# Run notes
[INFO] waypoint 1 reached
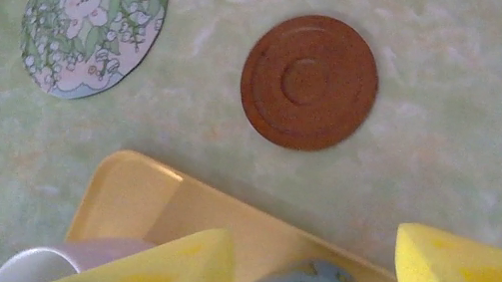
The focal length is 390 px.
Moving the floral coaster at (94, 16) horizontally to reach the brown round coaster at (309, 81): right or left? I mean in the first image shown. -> right
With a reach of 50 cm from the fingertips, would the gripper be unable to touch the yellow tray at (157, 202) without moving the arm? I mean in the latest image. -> nope
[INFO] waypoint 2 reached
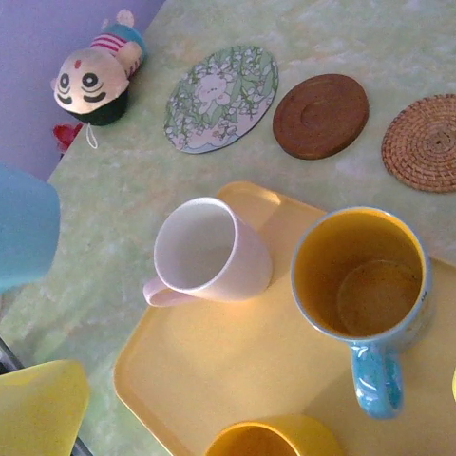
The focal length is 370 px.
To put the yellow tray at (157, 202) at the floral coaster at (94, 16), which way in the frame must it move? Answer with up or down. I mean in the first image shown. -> up
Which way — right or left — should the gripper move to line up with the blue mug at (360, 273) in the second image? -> right
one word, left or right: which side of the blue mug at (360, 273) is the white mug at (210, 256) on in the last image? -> left
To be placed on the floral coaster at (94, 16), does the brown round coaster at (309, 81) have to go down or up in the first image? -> up
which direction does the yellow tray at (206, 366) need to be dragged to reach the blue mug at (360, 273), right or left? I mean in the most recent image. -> right
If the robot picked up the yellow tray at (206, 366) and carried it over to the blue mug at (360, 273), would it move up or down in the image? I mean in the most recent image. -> up
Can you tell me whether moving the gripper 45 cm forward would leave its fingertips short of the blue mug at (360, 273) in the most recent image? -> nope
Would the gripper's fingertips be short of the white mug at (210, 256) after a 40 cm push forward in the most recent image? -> nope
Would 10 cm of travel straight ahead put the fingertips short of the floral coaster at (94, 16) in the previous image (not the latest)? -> yep
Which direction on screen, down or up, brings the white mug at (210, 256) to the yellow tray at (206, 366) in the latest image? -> down
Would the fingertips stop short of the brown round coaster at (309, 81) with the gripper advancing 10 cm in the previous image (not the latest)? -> yep
